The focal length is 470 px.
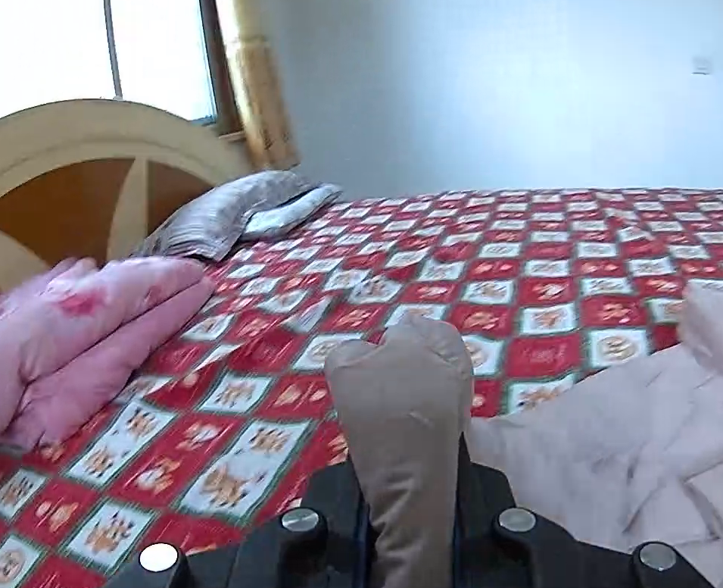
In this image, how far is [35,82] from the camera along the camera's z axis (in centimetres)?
108.1

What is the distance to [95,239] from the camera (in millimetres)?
1189

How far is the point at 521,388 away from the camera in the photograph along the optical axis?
51.1 cm

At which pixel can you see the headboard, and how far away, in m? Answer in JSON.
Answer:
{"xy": [79, 166], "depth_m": 1.115}

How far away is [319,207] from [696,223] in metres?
1.16

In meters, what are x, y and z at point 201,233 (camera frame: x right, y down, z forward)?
(-0.433, -0.165, 1.204)

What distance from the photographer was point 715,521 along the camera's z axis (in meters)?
0.23

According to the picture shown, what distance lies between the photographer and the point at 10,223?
92.4 cm

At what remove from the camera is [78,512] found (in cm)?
39.9

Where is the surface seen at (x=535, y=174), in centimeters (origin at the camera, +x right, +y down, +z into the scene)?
(86.3, -60.5, 217.4)

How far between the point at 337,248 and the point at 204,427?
667 millimetres

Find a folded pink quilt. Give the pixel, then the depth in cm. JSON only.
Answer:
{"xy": [57, 340], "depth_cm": 58.3}

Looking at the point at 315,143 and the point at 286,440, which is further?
the point at 315,143

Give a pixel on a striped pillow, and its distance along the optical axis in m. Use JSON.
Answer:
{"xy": [238, 211], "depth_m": 1.333}

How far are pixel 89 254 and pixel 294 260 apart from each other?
24.76 inches

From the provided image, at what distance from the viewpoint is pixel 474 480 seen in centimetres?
8.9

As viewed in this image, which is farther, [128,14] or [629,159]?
[629,159]

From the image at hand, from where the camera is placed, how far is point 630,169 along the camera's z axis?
6.528ft

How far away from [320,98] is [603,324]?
2.19m

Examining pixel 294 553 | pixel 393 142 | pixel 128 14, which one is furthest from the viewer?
pixel 393 142
